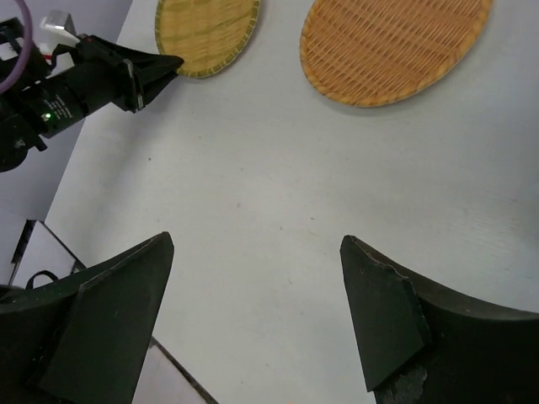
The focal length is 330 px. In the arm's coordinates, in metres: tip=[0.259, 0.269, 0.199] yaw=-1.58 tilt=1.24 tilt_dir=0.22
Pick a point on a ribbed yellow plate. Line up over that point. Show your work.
Ribbed yellow plate: pixel (203, 31)
Where the gripper would land: (372, 274)
Error right in the picture: about -0.213 m
Error up in the picture: about 0.358 m
Picture right, in the arm's axes = (cos(yaw), sin(yaw)) = (cos(-1.58), sin(-1.58)) = (-0.009, -1.000)
Picture up, in the arm's axes = (-sin(yaw), cos(yaw)) = (1.000, -0.009)
Move = error right * picture right + error up * picture up = -0.213 * (-0.009, -1.000) + 0.358 * (1.000, -0.009) = (0.360, 0.210) m
Target = tip + move = (0.259, 0.269) + (0.360, 0.210) = (0.619, 0.479) m
Distance to move = sqrt(0.360^2 + 0.210^2) = 0.417 m
Lined up before the move (within 0.02 m)? 0.417 >= 0.02, so no
